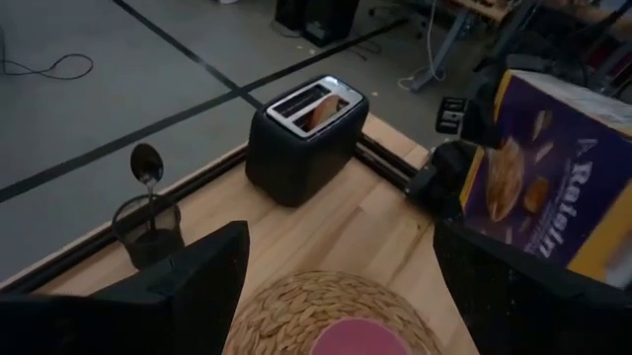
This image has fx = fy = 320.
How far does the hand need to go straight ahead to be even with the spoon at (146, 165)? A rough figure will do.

33 centimeters

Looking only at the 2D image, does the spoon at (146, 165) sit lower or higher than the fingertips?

higher

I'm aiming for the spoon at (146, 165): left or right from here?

left

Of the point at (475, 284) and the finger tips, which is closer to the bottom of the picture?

the point at (475, 284)

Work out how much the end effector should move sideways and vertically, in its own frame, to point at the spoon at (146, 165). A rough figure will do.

left by 25 centimeters and down by 8 centimeters

